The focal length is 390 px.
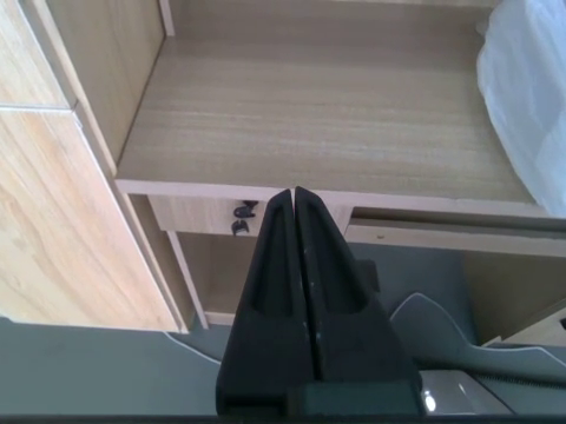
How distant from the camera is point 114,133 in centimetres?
50.0

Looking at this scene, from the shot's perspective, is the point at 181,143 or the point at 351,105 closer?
the point at 181,143

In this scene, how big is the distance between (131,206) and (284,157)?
0.236 m

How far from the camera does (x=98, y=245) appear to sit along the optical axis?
0.640 meters

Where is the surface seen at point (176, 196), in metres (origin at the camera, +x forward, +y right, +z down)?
(0.543, -0.150, -0.022)

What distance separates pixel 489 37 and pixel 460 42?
10.4 cm

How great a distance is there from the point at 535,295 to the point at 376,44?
66.8 cm

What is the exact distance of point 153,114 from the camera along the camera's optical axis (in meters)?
0.567

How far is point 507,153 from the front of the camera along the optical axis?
0.550 m

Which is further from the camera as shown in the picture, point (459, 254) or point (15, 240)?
point (459, 254)

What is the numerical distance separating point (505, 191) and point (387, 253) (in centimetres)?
76.0

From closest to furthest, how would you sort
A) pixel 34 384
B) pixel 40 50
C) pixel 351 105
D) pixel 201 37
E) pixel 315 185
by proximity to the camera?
1. pixel 40 50
2. pixel 315 185
3. pixel 351 105
4. pixel 201 37
5. pixel 34 384

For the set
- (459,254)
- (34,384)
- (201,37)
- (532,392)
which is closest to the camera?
(201,37)

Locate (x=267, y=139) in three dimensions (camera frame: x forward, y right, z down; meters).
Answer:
(0.553, -0.024, -0.100)

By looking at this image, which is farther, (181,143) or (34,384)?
(34,384)

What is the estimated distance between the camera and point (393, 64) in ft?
2.234

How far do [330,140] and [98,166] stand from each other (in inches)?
12.21

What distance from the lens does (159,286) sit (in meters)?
0.775

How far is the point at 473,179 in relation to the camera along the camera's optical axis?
540mm

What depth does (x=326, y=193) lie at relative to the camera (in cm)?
50.9

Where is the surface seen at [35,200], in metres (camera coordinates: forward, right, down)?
(0.541, -0.355, -0.016)

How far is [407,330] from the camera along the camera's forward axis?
1154mm

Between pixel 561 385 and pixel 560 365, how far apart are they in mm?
55
